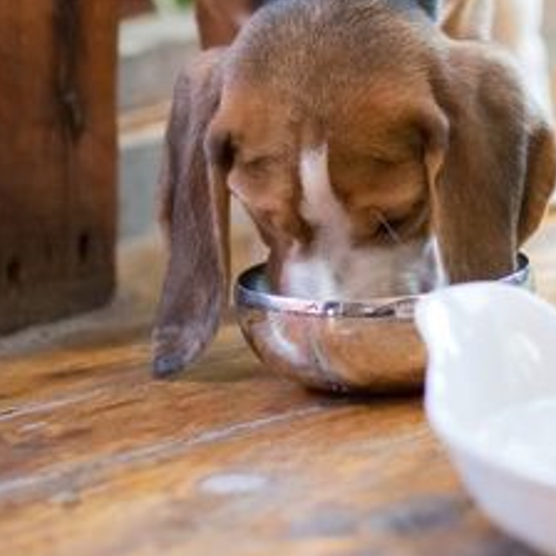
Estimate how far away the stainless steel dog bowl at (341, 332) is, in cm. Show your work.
Edges: (234, 317), (426, 360)
Actual span ≈ 17.7 cm
Span in the image = √((426 − 234)² + (360 − 317)²) = 197 px
Focal length ≈ 2150 px
Depth = focal length × actual span ÷ span in the image = 2150 × 17.7 ÷ 197 = 193.2 cm
